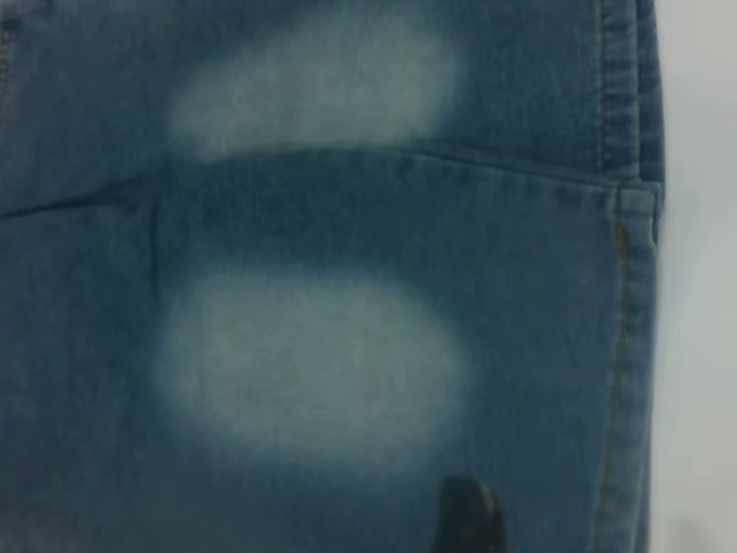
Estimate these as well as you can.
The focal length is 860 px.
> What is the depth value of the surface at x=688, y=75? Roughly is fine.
0.43 m.
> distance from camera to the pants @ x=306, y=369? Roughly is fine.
0.42 m.
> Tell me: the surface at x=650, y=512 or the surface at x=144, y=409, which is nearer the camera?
The surface at x=650, y=512.
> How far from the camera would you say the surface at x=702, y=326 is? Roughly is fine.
0.39 m.
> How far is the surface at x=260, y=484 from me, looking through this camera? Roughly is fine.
0.41 m.
